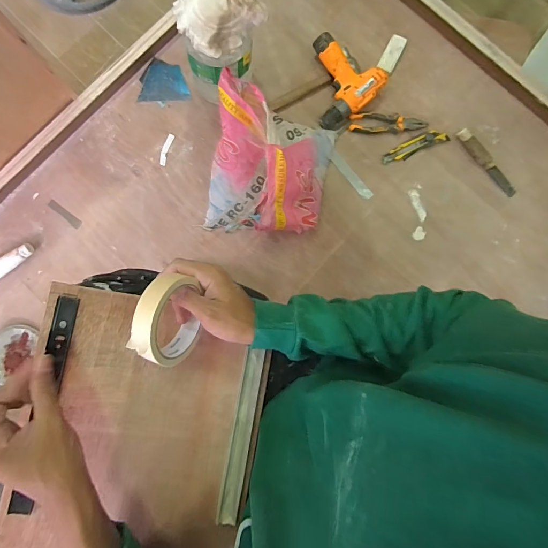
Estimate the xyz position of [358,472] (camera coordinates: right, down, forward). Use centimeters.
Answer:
(6.1, 14.8, 30.4)

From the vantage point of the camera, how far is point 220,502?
471 millimetres

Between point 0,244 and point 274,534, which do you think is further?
point 0,244

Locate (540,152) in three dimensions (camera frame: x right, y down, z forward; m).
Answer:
(0.639, -0.303, 0.934)

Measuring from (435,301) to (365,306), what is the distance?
0.072 m

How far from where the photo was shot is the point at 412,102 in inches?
36.03

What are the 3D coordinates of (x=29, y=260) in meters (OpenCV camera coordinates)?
(-0.600, -0.033, 0.825)

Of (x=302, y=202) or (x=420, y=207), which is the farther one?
(x=420, y=207)

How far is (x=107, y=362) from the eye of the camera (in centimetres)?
42.5

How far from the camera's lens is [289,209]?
0.807 metres

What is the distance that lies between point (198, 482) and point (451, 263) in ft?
2.535

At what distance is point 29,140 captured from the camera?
0.781m

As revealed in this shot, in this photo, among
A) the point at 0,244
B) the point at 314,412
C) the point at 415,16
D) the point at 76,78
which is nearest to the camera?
the point at 314,412

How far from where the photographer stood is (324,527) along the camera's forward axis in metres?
0.325

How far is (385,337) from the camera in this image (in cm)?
42.5

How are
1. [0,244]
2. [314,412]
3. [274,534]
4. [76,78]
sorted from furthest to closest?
1. [76,78]
2. [0,244]
3. [314,412]
4. [274,534]

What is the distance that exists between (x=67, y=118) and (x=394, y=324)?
2.834ft

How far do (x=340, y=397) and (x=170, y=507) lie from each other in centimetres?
25.3

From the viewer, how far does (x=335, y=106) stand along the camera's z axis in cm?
87.4

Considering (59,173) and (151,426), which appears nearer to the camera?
(151,426)

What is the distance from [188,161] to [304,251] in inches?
14.62

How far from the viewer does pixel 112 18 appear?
1152mm

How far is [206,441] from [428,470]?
30.2 centimetres
